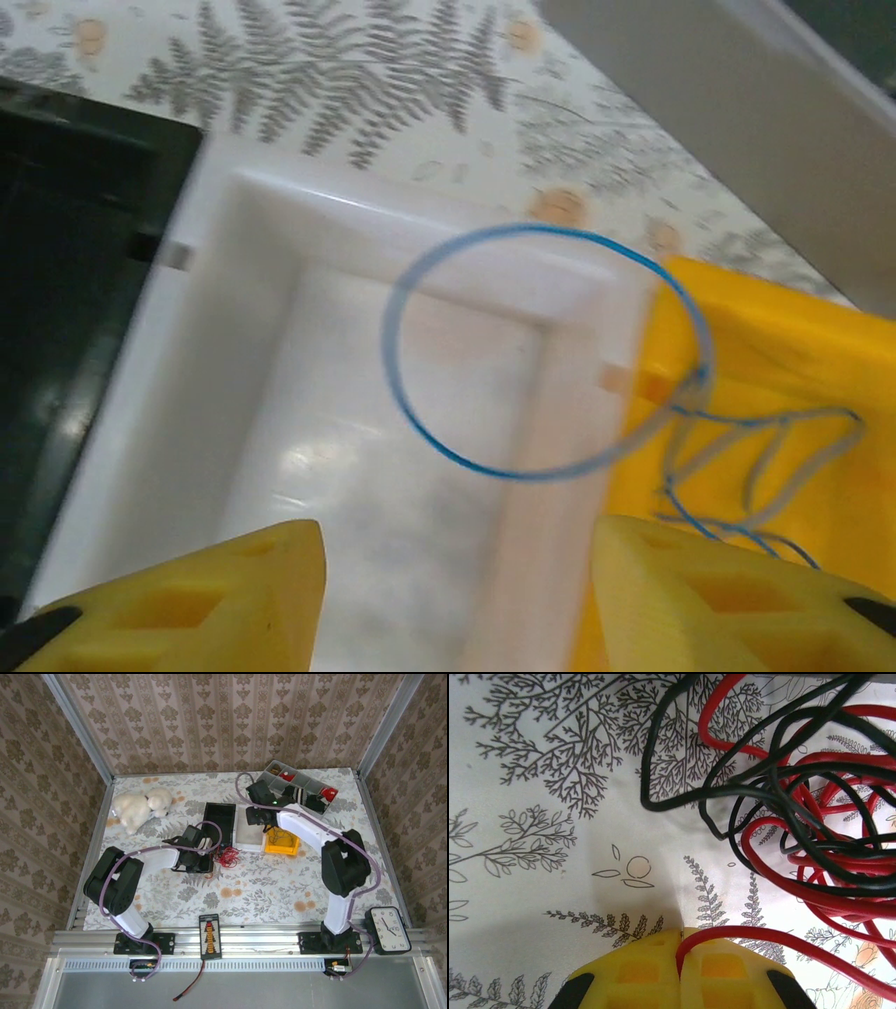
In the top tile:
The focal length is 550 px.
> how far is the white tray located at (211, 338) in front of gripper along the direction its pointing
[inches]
2.8 in
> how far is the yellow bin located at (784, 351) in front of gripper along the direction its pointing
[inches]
2.6 in
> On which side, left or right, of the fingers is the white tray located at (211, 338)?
Left
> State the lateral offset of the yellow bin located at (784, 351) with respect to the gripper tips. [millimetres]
93 mm to the right
